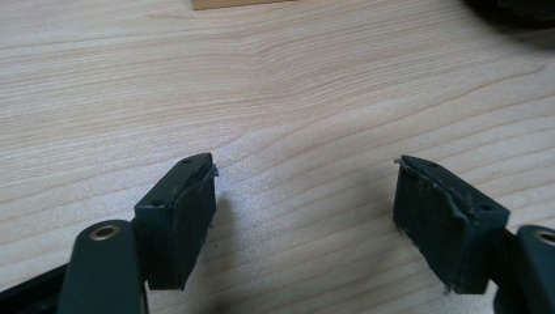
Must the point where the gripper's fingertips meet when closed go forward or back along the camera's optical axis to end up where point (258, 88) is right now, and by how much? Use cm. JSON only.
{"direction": "forward", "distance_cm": 2.4}

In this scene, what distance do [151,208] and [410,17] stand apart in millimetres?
173

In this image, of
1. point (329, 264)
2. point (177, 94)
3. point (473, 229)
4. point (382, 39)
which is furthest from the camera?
point (382, 39)

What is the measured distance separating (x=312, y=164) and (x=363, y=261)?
0.135 ft

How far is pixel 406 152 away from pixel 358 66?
0.05 metres

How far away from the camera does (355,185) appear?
11.2 cm

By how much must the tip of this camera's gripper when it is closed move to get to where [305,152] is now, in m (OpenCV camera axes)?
(0.002, -0.008, 0.007)

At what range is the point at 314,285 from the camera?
94 millimetres

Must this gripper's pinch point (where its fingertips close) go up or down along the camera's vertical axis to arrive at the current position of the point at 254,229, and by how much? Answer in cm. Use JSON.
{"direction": "down", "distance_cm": 2.0}

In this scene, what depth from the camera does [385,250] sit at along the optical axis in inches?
3.95

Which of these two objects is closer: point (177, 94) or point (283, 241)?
point (283, 241)

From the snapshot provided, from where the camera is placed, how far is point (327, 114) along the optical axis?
0.13m

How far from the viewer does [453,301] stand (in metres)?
0.09

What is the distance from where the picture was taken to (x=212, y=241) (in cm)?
10.1

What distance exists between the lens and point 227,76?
140 millimetres

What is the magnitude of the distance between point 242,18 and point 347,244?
0.437 feet

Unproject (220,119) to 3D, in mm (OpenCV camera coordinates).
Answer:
(-25, -17, 127)

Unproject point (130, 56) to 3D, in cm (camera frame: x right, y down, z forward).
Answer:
(-7.6, -5.2, 14.6)

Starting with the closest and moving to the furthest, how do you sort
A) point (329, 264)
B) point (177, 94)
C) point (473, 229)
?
1. point (473, 229)
2. point (329, 264)
3. point (177, 94)

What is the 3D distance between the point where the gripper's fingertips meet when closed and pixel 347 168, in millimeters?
19

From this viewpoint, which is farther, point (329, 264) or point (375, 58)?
point (375, 58)

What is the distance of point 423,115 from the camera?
12.9 centimetres

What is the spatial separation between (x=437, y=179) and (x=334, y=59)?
0.306 ft

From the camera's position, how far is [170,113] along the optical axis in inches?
5.08

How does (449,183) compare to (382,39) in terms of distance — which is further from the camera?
(382,39)

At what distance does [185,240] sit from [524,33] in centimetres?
20.4

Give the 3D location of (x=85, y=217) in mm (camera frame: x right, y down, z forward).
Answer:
(-71, 23, 105)
